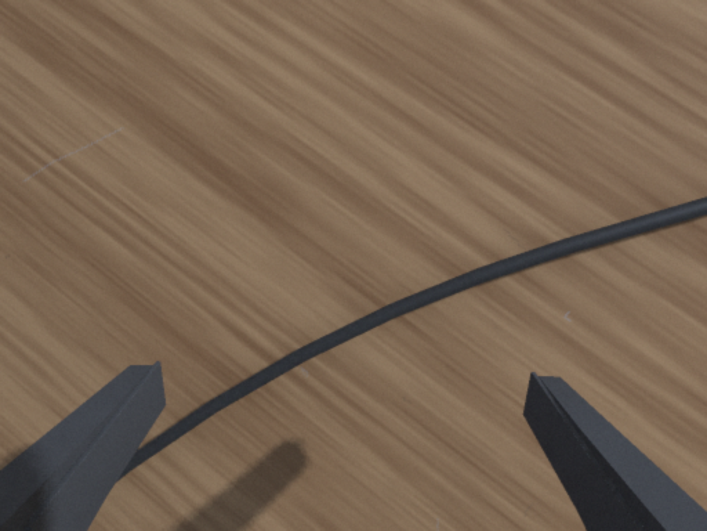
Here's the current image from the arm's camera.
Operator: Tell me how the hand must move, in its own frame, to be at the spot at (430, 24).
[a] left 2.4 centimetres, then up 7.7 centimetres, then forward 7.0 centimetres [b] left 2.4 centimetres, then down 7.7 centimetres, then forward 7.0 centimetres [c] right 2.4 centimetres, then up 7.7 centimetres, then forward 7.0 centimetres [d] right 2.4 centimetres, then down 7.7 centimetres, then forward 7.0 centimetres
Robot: c
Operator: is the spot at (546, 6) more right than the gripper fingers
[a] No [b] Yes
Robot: b
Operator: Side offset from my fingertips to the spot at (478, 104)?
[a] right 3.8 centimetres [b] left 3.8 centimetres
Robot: a
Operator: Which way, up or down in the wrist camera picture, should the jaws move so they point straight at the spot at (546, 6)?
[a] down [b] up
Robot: b
